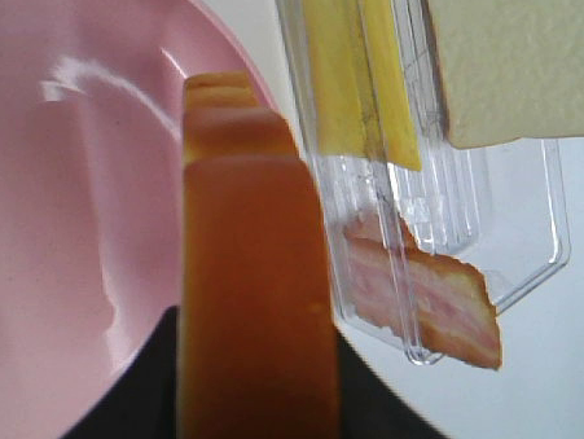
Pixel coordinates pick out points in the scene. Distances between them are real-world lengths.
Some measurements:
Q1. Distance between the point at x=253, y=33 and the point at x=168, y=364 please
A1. 20.9 cm

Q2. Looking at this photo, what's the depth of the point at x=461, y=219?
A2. 38.3 cm

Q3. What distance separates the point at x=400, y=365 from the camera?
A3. 35.7 cm

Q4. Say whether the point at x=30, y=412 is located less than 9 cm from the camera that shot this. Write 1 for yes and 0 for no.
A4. 0

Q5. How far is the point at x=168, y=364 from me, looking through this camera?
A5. 9.4 cm

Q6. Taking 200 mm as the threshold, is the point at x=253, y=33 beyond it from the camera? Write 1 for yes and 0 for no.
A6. 1

